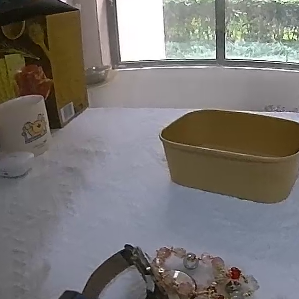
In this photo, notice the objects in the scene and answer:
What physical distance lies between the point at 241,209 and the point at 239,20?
6.296 feet

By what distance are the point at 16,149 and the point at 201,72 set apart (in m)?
1.74

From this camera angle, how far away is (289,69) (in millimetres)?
1863

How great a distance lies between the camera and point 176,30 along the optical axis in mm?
2126

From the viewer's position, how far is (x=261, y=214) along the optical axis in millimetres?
305

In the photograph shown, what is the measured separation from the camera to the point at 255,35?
1.95 meters

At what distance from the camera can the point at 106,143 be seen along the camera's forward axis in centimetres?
51.0

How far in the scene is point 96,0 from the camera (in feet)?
6.65

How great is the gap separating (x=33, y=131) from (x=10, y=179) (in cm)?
8.6

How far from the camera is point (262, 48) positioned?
196.8 cm

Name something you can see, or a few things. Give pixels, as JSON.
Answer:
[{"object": "tan tray", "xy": [235, 154]}, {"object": "beaded bracelet", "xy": [214, 283]}]

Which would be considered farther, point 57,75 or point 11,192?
point 57,75

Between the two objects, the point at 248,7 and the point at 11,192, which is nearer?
the point at 11,192

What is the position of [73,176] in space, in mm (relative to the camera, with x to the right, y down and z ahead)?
(-104, 33, 431)

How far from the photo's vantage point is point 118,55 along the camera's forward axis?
231.6 cm

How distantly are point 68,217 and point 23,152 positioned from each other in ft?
0.57

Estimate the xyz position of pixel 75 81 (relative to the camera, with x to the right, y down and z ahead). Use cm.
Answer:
(-15.1, -13.7, 63.7)

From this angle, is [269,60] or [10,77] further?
[269,60]
